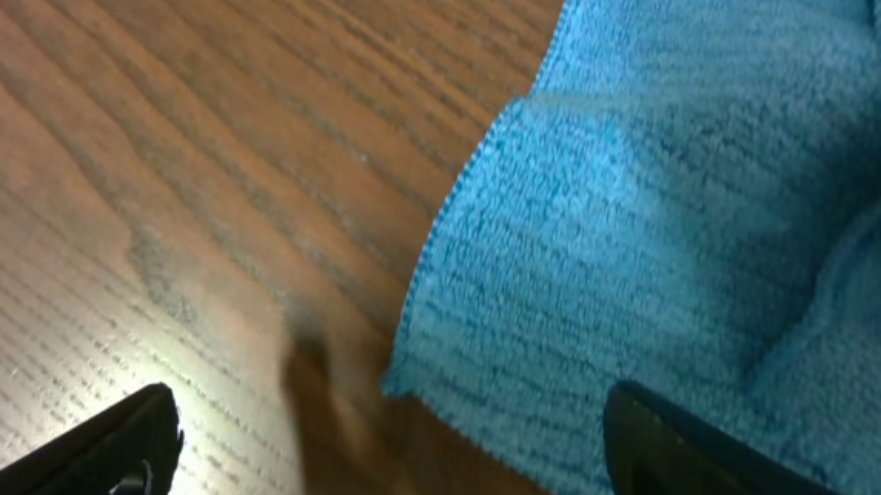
How much more forward travel do the fingers need to be level with the blue cloth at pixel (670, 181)?
A. 0.029m
B. 0.012m
C. 0.018m
D. 0.046m
Answer:
D
to reach the blue cloth do the jaws go right?
A. No
B. Yes
Answer:
B
In the wrist cam view, is the blue cloth up or down from where the gripper points, and by how much?
A. up: 0.033m
B. down: 0.033m
Answer:
A
